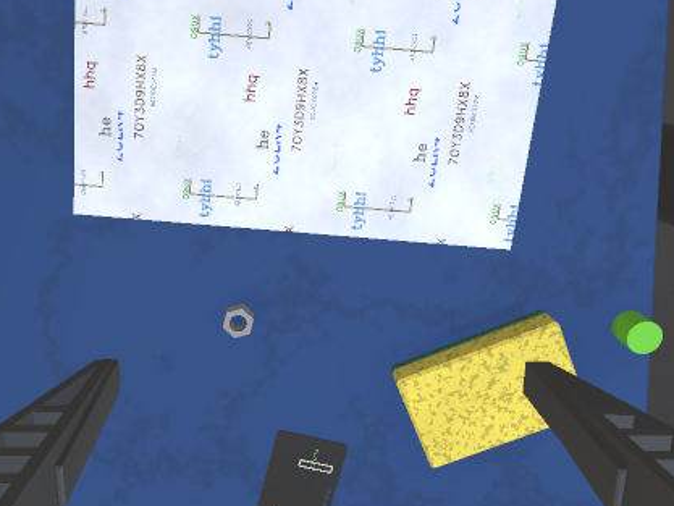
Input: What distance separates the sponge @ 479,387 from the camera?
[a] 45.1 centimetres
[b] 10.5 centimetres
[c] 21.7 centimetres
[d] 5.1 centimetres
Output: a
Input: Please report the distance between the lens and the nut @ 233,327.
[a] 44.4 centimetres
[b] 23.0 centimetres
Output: a
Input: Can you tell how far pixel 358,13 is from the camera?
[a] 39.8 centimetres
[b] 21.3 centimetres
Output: a
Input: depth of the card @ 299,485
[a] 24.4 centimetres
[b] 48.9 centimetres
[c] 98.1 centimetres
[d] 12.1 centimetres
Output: b
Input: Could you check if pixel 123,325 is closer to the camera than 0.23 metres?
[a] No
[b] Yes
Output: a
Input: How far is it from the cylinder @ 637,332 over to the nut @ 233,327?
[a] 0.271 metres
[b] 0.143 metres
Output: a
